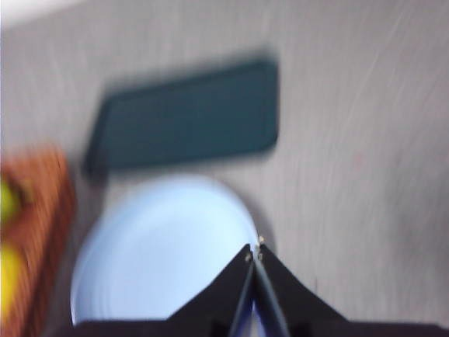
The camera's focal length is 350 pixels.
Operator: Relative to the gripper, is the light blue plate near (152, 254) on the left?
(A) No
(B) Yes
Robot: (B) Yes
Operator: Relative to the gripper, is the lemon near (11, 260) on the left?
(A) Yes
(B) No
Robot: (A) Yes
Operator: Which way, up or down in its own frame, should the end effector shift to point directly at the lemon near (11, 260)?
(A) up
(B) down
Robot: (B) down
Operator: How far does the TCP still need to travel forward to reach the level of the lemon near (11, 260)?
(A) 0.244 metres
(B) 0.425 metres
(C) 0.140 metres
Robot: (A) 0.244 metres
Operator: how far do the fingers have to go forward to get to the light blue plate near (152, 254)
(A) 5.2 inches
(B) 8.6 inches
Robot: (B) 8.6 inches
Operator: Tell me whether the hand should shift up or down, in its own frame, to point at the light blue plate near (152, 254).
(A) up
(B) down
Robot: (B) down
